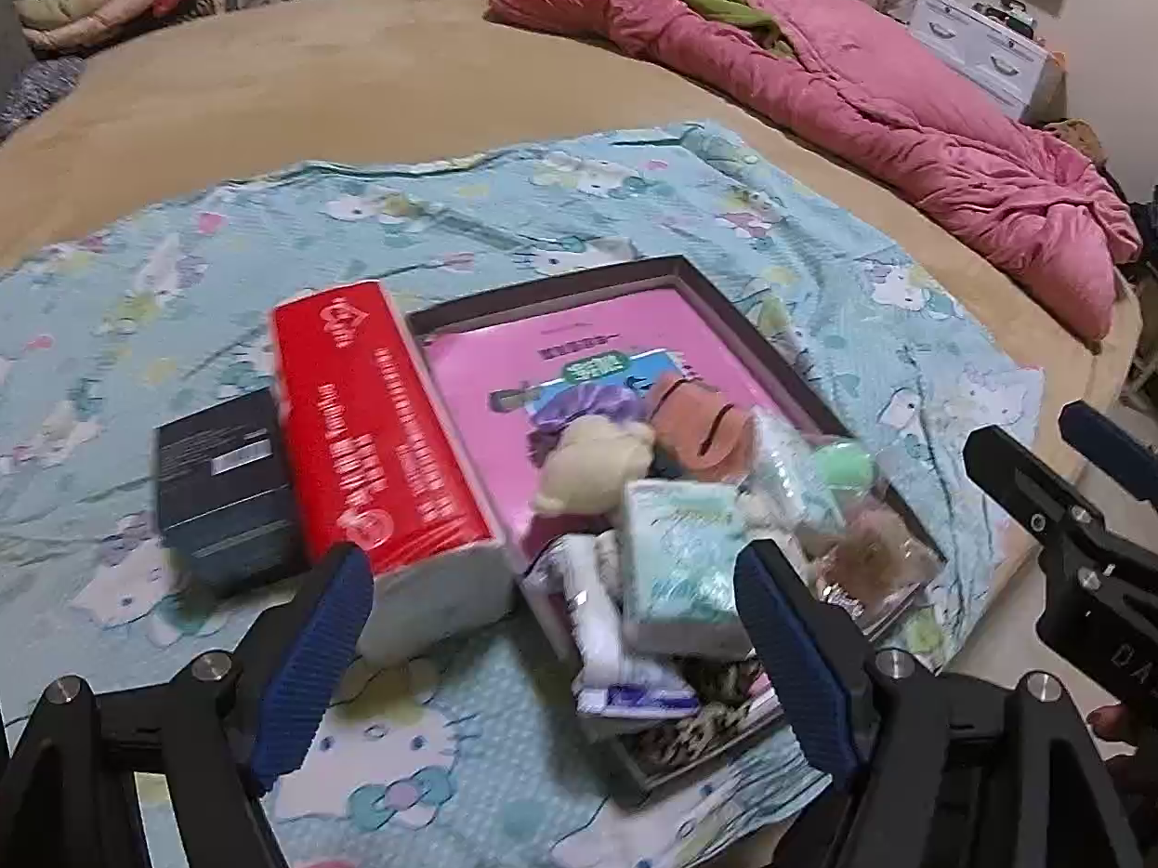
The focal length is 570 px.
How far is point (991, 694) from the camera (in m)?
0.062
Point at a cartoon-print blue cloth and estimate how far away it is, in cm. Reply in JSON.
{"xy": [447, 809], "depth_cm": 20.1}
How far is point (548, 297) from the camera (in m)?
0.405
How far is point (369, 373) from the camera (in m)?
0.259
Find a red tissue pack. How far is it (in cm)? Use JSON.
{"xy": [385, 478], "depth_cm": 22.2}
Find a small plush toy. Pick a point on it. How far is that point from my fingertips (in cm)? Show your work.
Where the fingertips would meet: pixel (556, 545), depth ~ 13.1 cm
Small plush toy: pixel (597, 457), depth ~ 27.2 cm
Forward = object depth - fingertip depth = 27.2 - 13.1 = 14.1 cm
Right of the fingertips ~ 1.9 cm
Down from the fingertips ~ -0.5 cm
Total distance = sqrt(forward**2 + right**2 + down**2) = sqrt(14.1**2 + 1.9**2 + (-0.5)**2) = 14.2 cm
